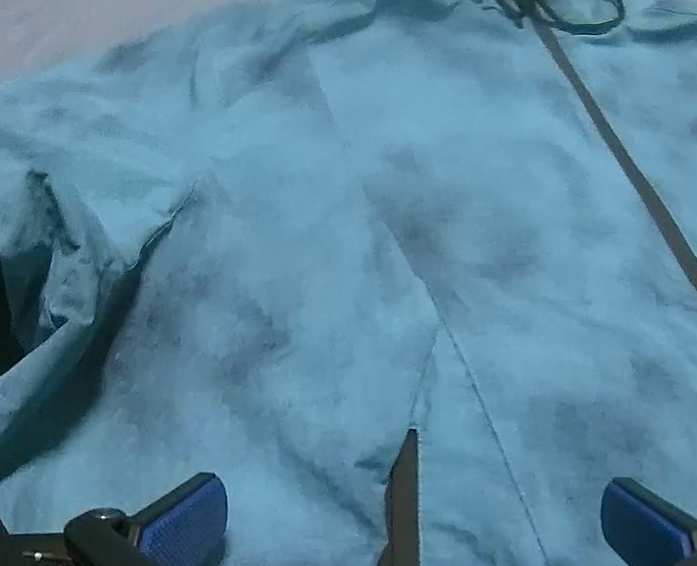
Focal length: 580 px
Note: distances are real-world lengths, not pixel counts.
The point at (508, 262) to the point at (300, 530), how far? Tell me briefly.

About 16.2 centimetres apart.

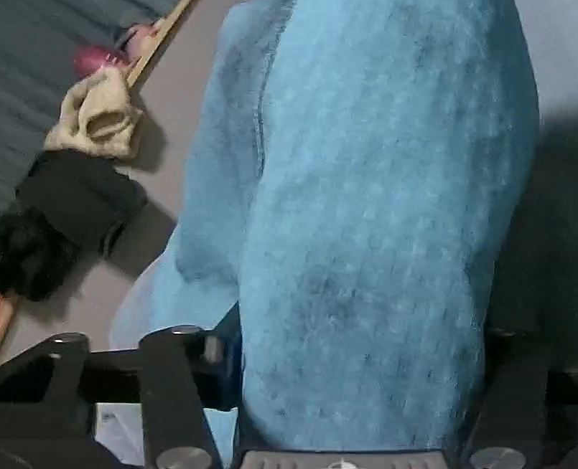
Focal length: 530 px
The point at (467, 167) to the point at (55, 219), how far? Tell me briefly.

About 166.3 centimetres apart.

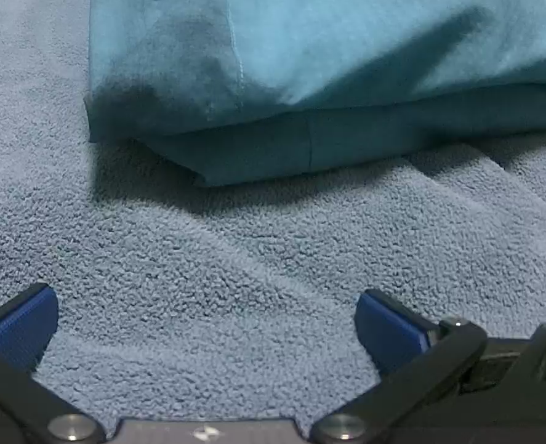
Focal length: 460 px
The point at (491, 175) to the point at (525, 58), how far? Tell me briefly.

About 6.3 centimetres apart.

